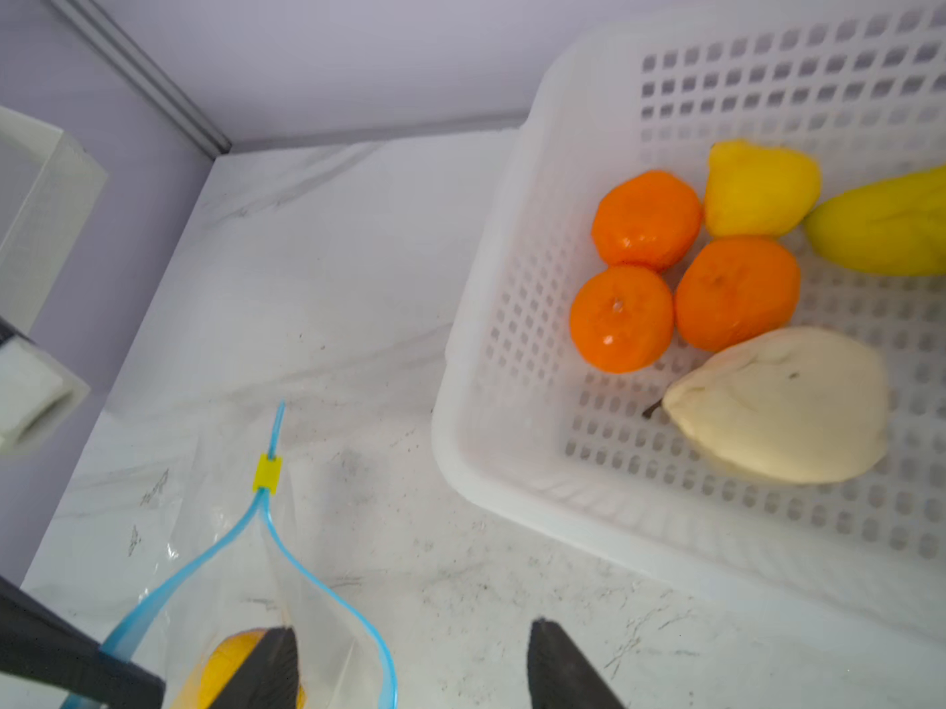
If someone blew on the cream bulb from the side facing the middle of the photo, which way would it drift in the image, left or right?
Answer:
right
From the wrist camera's view, if the gripper slides right, is it moving away from or toward the cream bulb?
Answer:
toward
